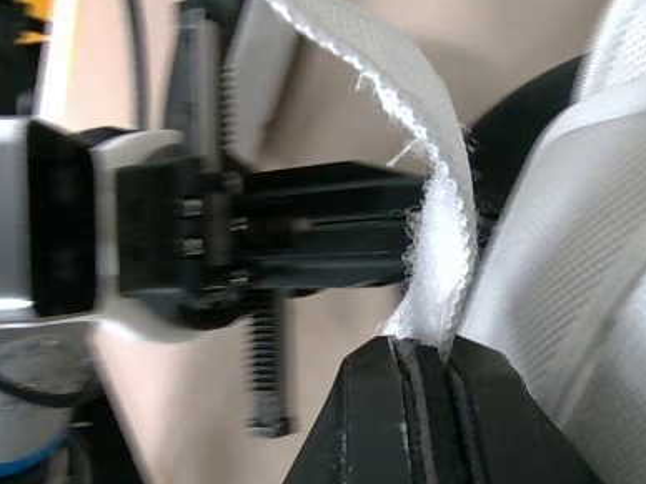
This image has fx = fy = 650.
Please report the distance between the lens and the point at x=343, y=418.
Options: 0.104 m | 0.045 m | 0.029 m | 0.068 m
0.068 m
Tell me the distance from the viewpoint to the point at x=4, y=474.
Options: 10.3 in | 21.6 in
10.3 in
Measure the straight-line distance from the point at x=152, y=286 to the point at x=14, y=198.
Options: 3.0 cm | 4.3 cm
4.3 cm
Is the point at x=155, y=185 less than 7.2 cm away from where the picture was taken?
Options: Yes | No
No
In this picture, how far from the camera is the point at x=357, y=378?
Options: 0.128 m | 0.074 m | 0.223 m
0.074 m
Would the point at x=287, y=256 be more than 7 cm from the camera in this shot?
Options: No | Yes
Yes
